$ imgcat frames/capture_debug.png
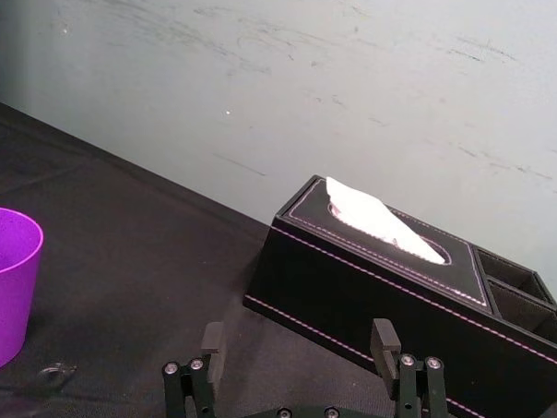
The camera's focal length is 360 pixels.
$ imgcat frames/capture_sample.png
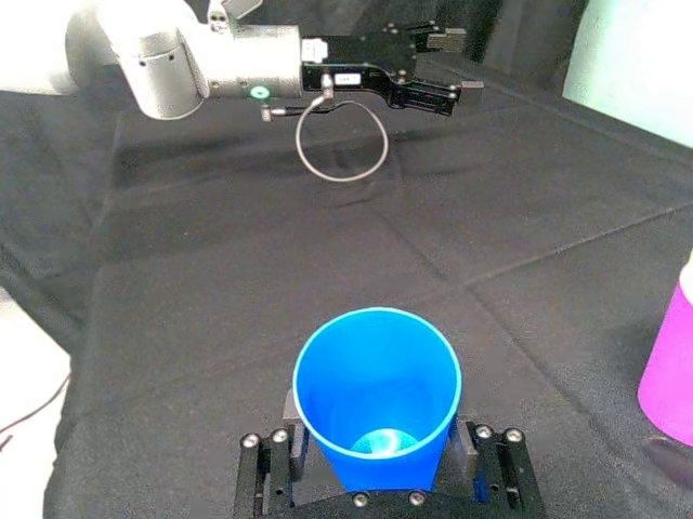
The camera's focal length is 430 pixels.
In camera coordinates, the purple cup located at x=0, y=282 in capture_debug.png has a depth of 173 millimetres.
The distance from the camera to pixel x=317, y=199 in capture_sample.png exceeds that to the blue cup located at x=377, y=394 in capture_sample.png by 229 millimetres.
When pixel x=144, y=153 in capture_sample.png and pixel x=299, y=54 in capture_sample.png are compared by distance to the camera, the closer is pixel x=299, y=54 in capture_sample.png.
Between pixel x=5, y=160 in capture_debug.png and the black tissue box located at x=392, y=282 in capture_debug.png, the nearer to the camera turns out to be the black tissue box located at x=392, y=282 in capture_debug.png.
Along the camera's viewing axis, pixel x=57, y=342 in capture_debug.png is 235 millimetres out.
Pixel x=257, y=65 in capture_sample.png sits 340 millimetres from the camera.
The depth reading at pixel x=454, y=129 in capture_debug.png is 585 millimetres.
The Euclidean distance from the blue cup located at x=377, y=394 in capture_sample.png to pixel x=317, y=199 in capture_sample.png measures 264 millimetres.
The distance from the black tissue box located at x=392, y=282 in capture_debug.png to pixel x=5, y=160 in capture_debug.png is 425 millimetres.
